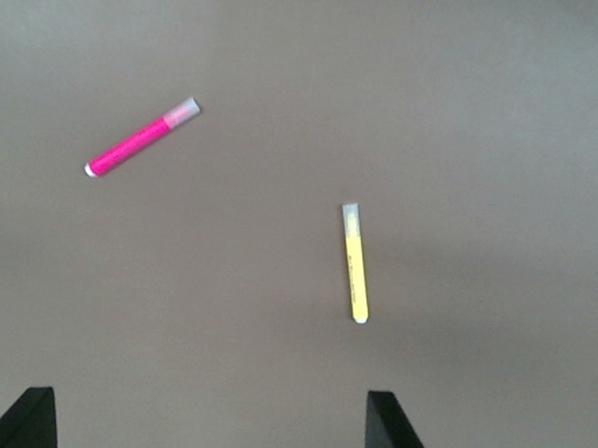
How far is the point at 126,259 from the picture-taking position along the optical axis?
0.557 m

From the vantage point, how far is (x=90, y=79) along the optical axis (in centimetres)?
51.1

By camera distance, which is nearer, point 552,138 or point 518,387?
point 552,138

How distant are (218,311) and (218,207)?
117mm

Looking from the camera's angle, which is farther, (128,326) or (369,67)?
(128,326)

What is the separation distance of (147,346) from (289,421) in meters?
0.187

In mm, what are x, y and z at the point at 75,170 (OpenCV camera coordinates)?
(-233, -55, 530)

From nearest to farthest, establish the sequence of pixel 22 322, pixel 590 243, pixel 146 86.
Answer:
pixel 146 86 → pixel 22 322 → pixel 590 243

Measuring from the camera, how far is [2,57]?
0.497m

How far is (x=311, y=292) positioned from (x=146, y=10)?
0.339 m

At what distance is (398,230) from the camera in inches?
22.74

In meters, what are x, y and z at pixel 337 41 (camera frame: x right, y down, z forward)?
(0.037, -0.182, 0.526)

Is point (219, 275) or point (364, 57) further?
point (219, 275)

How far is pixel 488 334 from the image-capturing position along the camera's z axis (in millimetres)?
616

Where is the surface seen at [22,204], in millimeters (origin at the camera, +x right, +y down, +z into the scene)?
(-292, -20, 532)

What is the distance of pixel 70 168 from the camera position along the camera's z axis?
0.529 meters

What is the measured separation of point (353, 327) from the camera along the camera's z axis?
0.600 metres

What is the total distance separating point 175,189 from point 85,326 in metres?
0.186

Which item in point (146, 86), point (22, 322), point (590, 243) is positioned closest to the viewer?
point (146, 86)

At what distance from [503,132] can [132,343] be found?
45.9cm

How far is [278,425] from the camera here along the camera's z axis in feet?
2.033

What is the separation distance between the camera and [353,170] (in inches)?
21.97

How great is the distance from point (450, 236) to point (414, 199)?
2.27 inches
